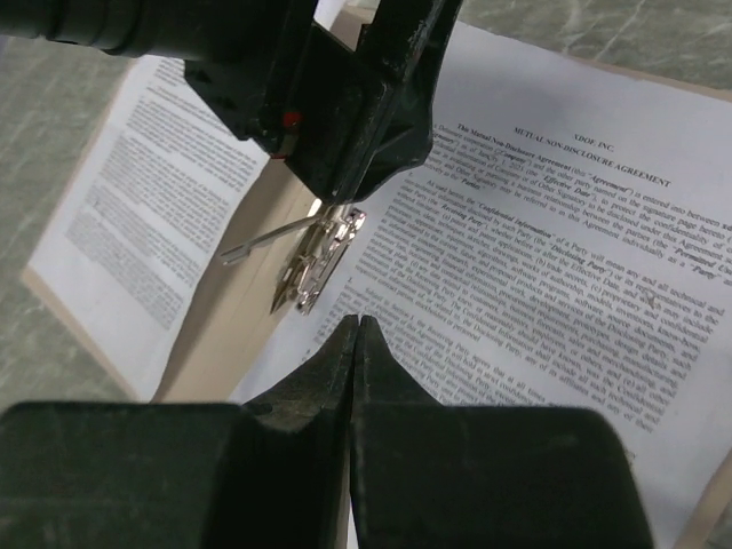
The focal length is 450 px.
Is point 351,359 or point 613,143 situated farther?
point 613,143

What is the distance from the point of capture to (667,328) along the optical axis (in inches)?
7.51

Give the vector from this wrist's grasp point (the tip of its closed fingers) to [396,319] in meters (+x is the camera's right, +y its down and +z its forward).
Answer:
(0.017, 0.007, 0.093)

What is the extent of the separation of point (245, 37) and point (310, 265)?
14.4 centimetres

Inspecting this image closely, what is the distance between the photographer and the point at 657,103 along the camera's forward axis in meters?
0.210

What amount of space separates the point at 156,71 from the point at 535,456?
435mm

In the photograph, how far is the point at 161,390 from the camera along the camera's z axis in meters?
0.302

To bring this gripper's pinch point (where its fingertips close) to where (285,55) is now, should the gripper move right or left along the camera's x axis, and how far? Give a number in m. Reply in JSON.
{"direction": "left", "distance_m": 0.024}

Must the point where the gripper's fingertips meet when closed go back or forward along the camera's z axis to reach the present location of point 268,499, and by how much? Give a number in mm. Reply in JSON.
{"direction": "back", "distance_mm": 106}

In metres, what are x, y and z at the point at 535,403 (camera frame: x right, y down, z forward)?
(0.074, 0.060, 0.206)

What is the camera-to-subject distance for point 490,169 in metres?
0.238

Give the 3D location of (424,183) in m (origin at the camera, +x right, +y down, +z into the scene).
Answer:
(0.028, -0.050, 0.251)

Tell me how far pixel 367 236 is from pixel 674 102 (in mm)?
163

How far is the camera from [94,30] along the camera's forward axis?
0.119m

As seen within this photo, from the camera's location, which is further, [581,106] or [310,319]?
[310,319]

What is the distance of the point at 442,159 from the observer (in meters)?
0.250

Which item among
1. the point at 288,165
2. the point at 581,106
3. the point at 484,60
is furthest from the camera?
the point at 484,60

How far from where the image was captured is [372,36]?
0.479 feet

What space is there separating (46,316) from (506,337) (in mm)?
372

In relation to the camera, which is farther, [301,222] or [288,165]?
[301,222]

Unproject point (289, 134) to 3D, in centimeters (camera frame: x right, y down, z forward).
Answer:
(-3.1, -5.0, 16.4)

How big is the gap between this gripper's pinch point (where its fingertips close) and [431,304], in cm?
9.4

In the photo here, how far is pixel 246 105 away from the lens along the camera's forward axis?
160 millimetres

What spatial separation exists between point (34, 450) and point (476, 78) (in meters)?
0.263

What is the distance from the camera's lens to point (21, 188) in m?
0.429

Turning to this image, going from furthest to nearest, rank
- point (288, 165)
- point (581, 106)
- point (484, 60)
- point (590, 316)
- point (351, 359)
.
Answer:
point (484, 60) > point (581, 106) > point (590, 316) > point (288, 165) > point (351, 359)

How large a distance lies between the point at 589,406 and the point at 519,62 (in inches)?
7.08
